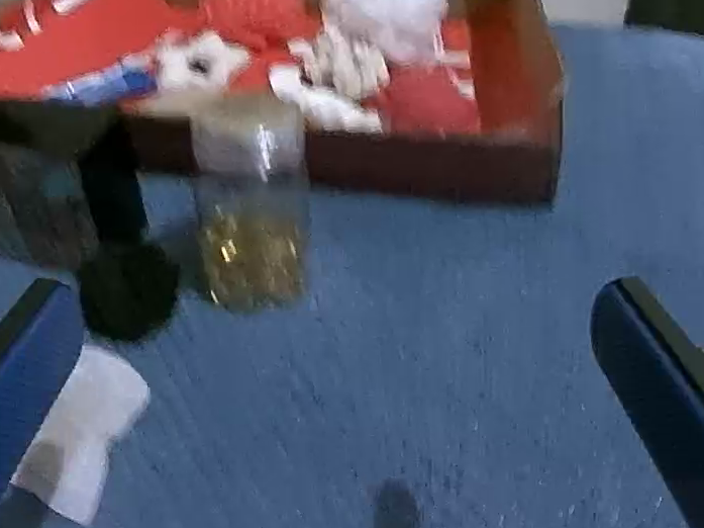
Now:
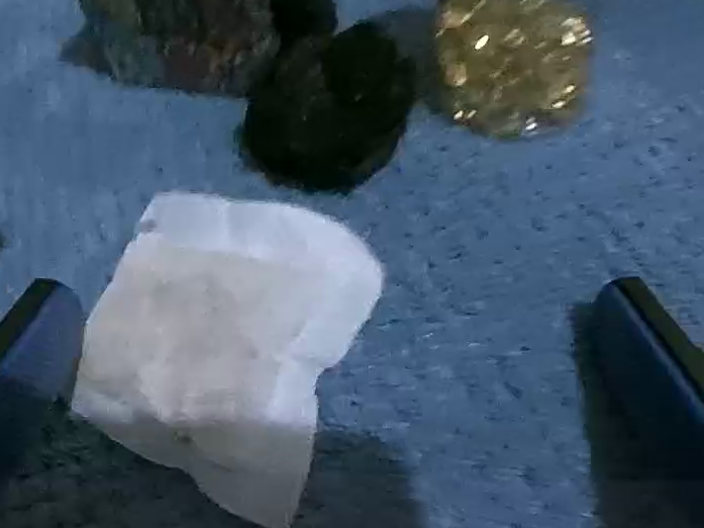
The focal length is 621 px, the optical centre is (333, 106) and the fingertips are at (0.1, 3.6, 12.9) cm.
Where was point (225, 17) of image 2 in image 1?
[67, 224]
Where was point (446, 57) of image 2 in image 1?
[206, 259]
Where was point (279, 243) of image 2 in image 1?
[89, 369]
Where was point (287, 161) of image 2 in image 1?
[100, 321]
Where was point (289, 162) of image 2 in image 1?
[101, 322]
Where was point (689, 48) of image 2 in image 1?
[398, 249]
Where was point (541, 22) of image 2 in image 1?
[266, 246]
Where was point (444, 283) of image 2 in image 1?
[189, 399]
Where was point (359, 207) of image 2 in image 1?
[142, 352]
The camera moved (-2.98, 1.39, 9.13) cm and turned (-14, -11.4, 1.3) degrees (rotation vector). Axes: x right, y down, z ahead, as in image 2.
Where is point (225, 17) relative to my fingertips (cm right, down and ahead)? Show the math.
In image 1: (67, 224)
Lens distortion: too large to triangulate
Depth by eye: about 16.2 cm
Right of the camera = (x - centre x) * depth / focal length = (225 - 333) * 16.2 / 621 = -2.8 cm
Down from the camera = (y - centre y) * depth / focal length = (17 - 106) * 16.2 / 621 = -2.3 cm
Offset = (right, down, depth) - fingertips = (-2.8, -2.3, 16.2) - (0.1, 3.6, 12.9) = (-2.9, -5.9, 3.3) cm
Is that point where the fingertips would close? no
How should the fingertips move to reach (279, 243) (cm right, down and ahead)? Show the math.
In image 1: (89, 369)
Lens distortion: too large to triangulate
Depth by eye: about 12.5 cm
Right of the camera = (x - centre x) * depth / focal length = (279 - 333) * 12.5 / 621 = -1.1 cm
Down from the camera = (y - centre y) * depth / focal length = (243 - 106) * 12.5 / 621 = 2.8 cm
Offset = (right, down, depth) - fingertips = (-1.1, 2.8, 12.5) - (0.1, 3.6, 12.9) = (-1.2, -0.8, -0.4) cm
Is that point where the fingertips would close? yes
